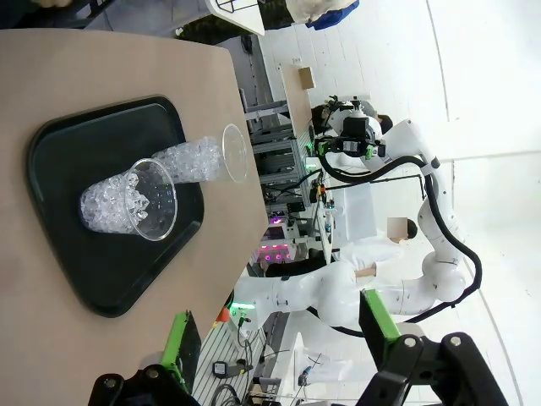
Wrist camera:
Is point [443, 60] or is point [244, 133] the farther one from the camera?
Answer: point [443, 60]
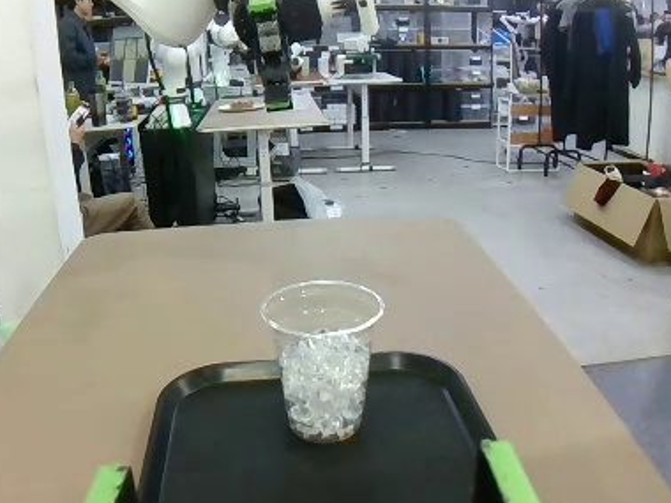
Is point [601, 92] or is point [490, 413] the farther one from the camera?
Answer: point [601, 92]
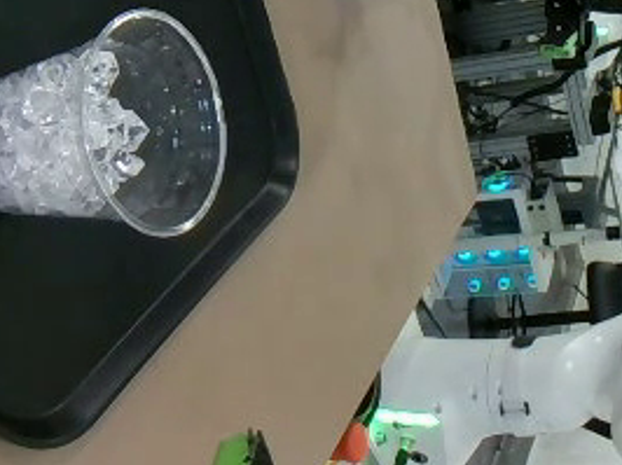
Is point [438, 349] or is point [517, 129] the farther one from the camera?
Answer: point [517, 129]
